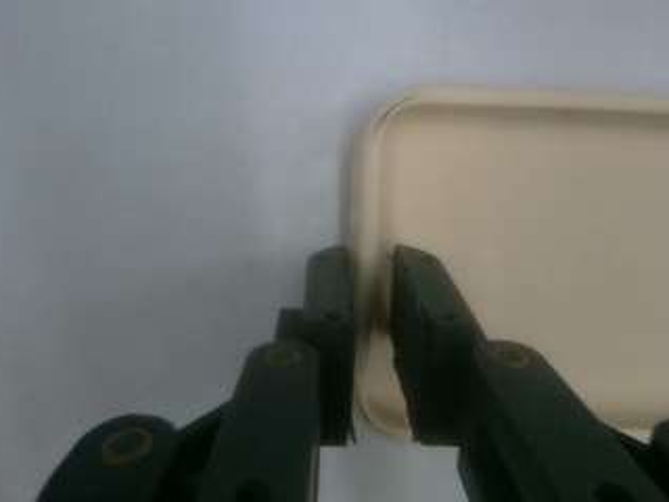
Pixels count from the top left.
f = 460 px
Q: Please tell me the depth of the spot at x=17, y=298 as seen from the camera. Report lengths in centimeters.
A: 10.3 centimeters.
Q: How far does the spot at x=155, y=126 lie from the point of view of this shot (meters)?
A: 0.101 meters.
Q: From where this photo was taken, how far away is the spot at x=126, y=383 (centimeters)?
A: 10.8 centimeters.
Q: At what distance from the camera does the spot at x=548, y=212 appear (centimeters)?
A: 11.3 centimeters.
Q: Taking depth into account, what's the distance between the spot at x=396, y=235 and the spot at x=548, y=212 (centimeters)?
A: 4.5 centimeters.
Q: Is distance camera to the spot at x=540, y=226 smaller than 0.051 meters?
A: No.
